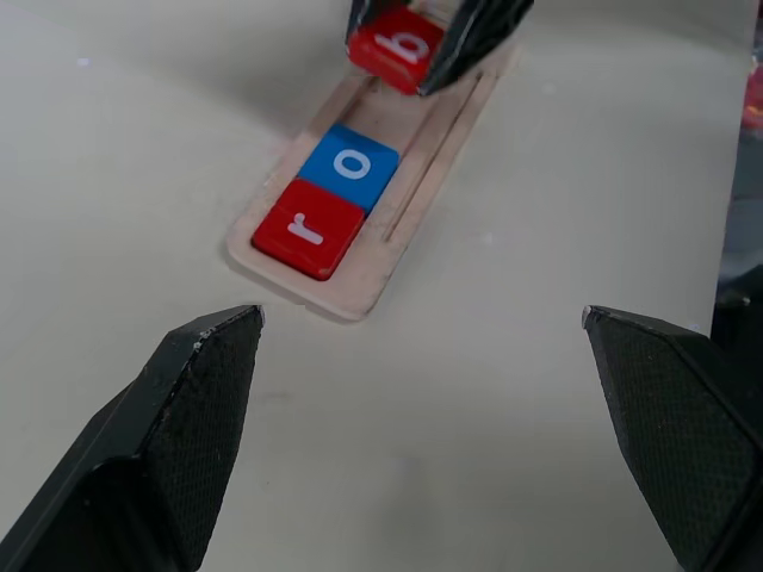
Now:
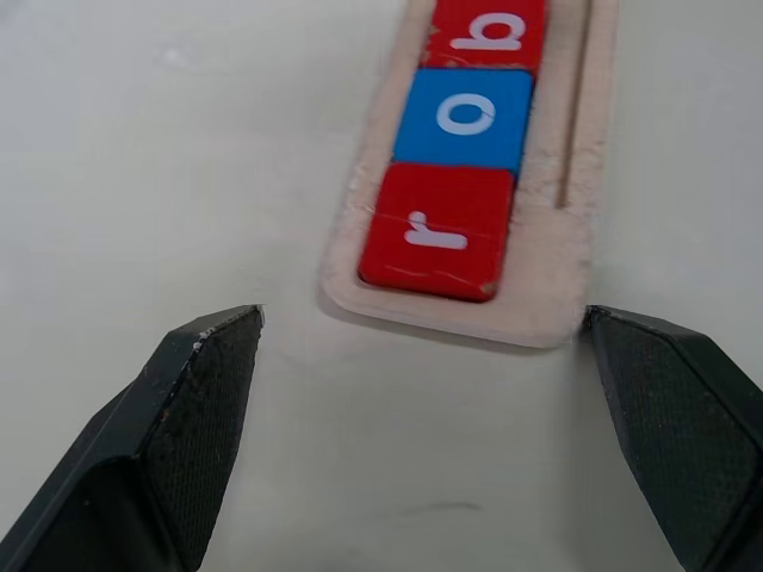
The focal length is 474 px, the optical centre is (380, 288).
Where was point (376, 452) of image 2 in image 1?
hidden
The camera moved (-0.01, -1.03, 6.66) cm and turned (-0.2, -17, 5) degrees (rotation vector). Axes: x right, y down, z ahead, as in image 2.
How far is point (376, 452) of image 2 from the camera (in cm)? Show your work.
Match in image 1: hidden, so can't triangulate
Estimated depth ≈ 9.8 cm
